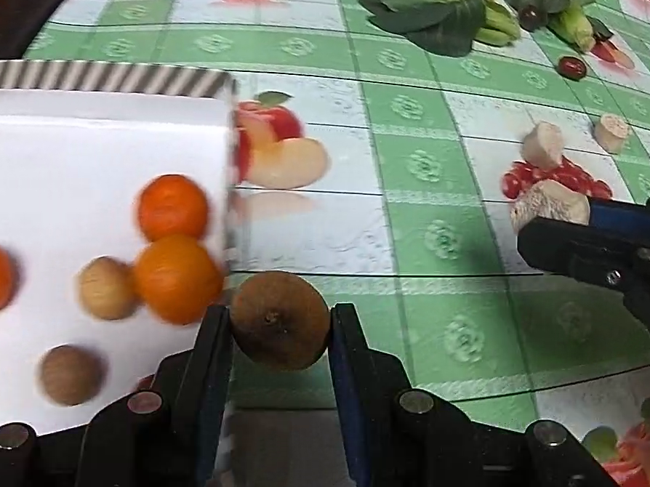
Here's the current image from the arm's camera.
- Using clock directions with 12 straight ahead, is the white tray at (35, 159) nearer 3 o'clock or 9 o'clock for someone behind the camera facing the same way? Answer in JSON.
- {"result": "9 o'clock"}
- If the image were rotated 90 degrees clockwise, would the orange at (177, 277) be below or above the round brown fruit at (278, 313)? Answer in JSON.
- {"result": "above"}
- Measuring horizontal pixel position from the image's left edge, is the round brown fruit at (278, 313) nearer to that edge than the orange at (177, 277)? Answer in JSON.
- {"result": "no"}
